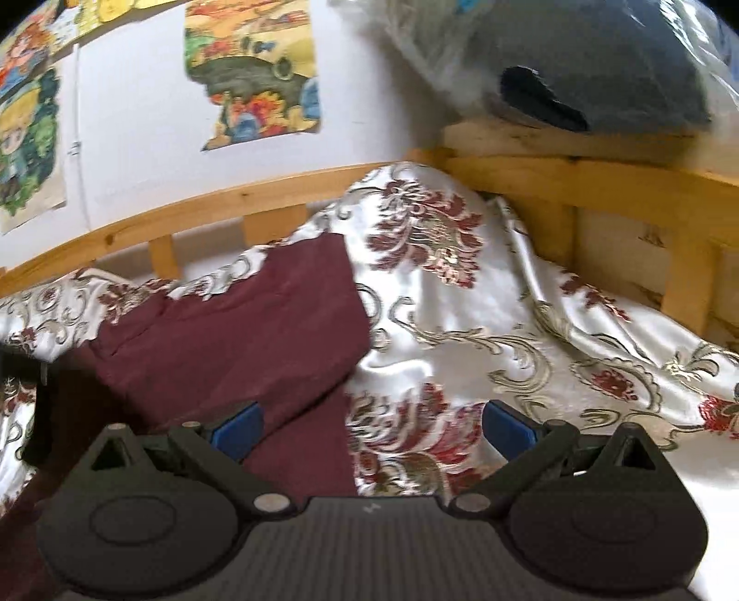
depth to the glossy satin bedspread near 485,324 (mm)	334
nearer item, point 566,149 vs point 281,194	point 566,149
distance from camera to point 507,272 (mm)	376
